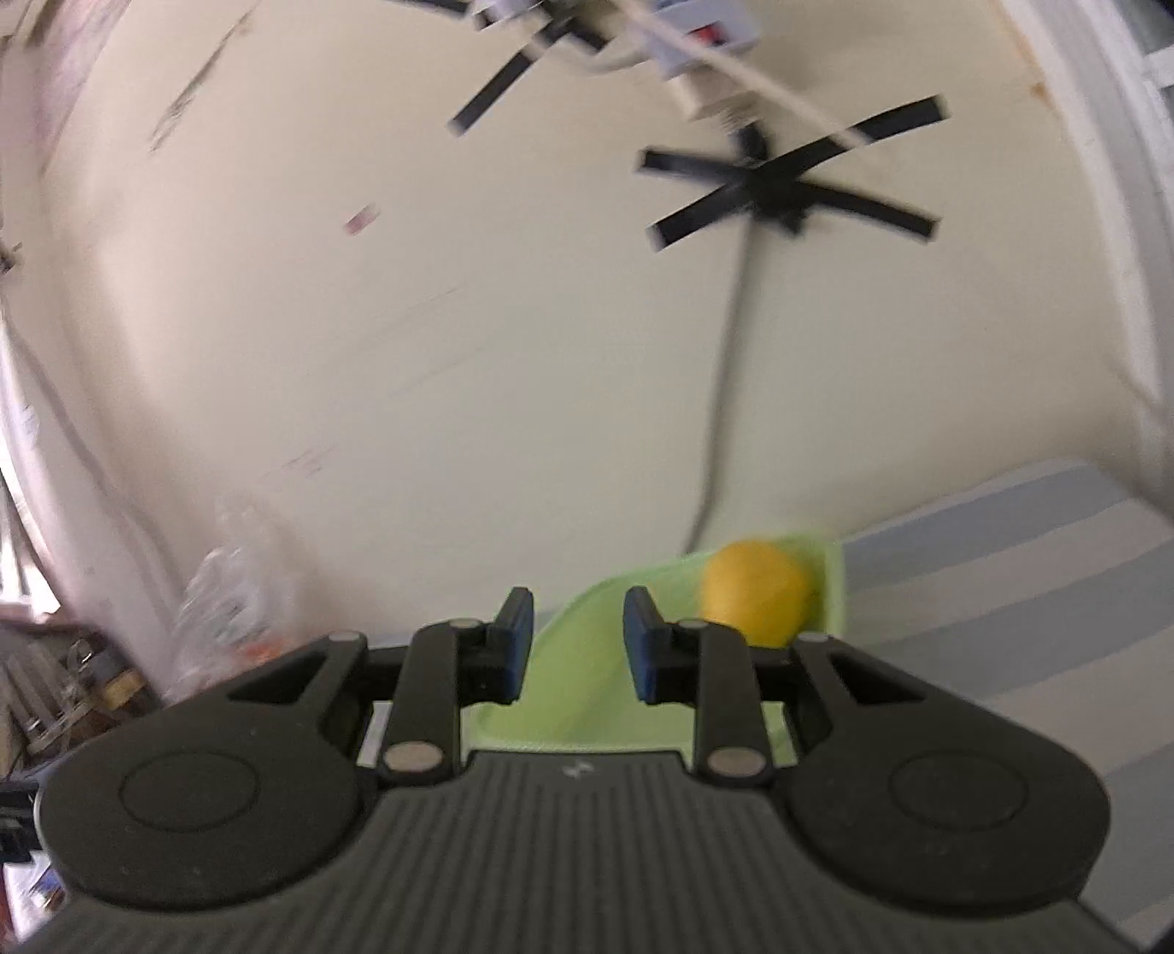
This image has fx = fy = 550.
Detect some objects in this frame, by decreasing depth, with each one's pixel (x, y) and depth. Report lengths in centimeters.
- clear plastic bag: [238, 613], 57.1 cm
- white power adapter: [701, 92], 28.4 cm
- yellow round fruit: [755, 588], 25.8 cm

